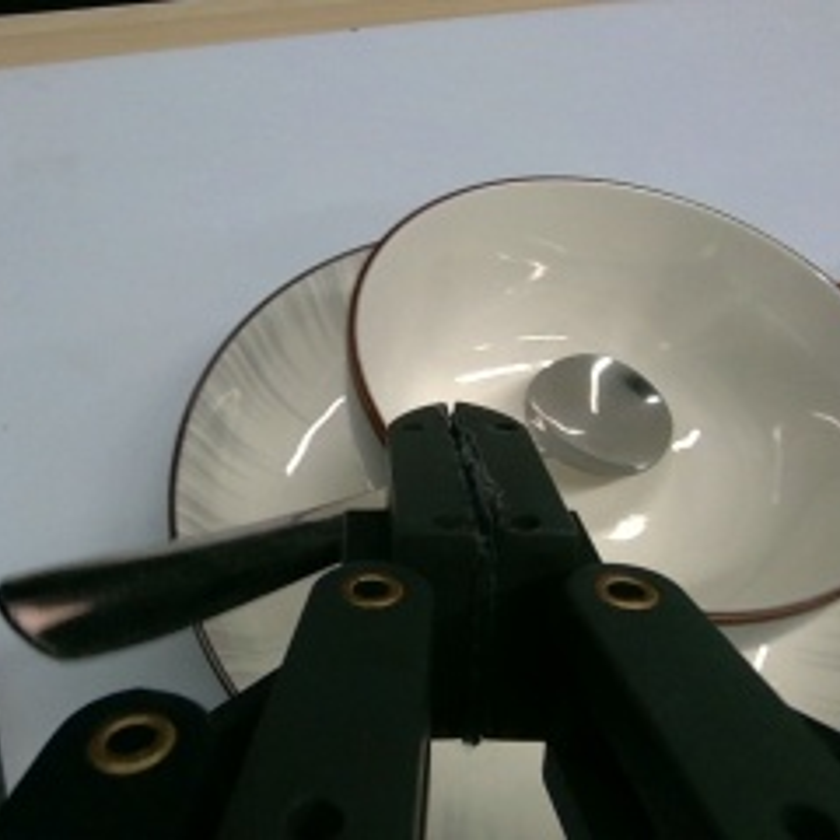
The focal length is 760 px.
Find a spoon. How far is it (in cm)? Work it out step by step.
Pixel: (596, 414)
Edge pixels: (526, 416), (670, 416)
Apparent size = 670 - 526 = 144 px
Physical size ≈ 3.5 cm
Distance from the camera = focal length · physical size / apparent size = 760 · 3.5 / 144 = 18.5 cm
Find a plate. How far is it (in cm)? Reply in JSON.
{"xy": [253, 421], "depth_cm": 19.6}
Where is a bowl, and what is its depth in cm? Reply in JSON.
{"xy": [761, 369], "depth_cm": 18.2}
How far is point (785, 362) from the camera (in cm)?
17.7
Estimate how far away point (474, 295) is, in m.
0.187
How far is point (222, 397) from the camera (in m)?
0.191
